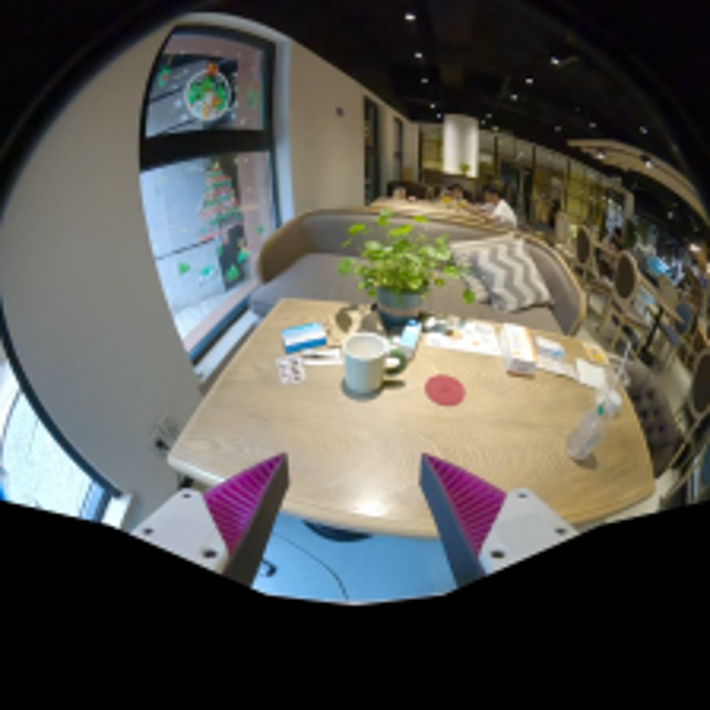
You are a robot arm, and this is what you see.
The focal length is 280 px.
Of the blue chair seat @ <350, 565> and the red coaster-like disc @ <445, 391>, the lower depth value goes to the red coaster-like disc.
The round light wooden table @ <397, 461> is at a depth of 445 millimeters.
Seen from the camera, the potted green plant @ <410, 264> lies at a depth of 631 millimeters.
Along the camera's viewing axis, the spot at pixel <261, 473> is 124 millimeters out.
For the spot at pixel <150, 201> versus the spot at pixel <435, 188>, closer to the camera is the spot at pixel <150, 201>.
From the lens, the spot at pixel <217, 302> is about 1385 millimeters away.
